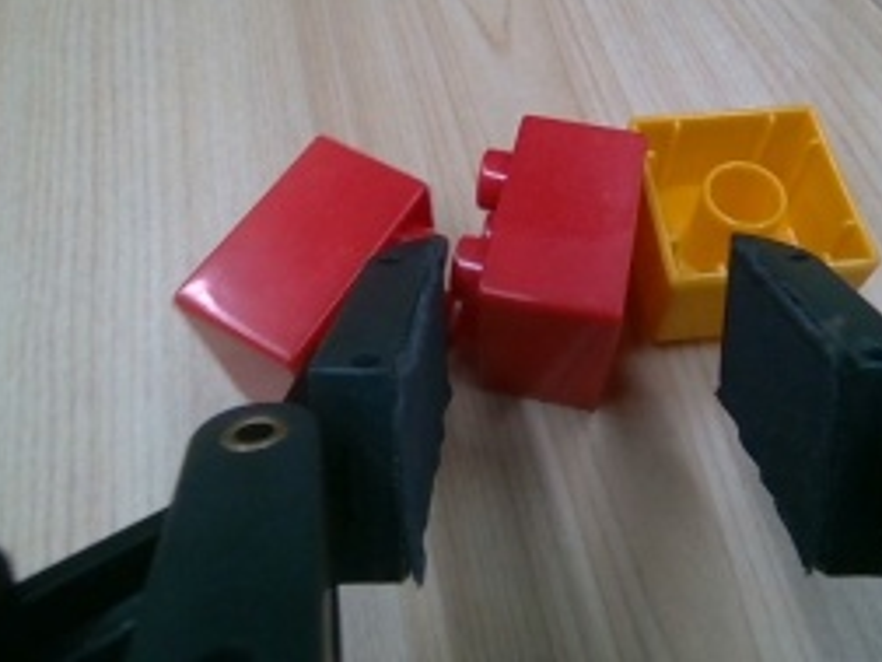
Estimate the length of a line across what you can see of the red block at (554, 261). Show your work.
Actual size ~ 2.0 cm
Edge pixels: (456, 247), (629, 272)
Size in pixels = sqrt((629 - 456)**2 + (272 - 247)**2) = 175 px
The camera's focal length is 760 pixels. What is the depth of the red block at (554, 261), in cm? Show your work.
Depth = focal length * actual size / size in pixels = 760 * 2.0 / 175 = 8.7 cm
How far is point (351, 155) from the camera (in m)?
0.106
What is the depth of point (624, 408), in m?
0.122
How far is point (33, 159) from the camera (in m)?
0.146
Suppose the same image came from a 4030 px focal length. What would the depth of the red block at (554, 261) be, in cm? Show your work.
Depth = focal length * actual size / size in pixels = 4030 * 2.0 / 175 = 46.1 cm
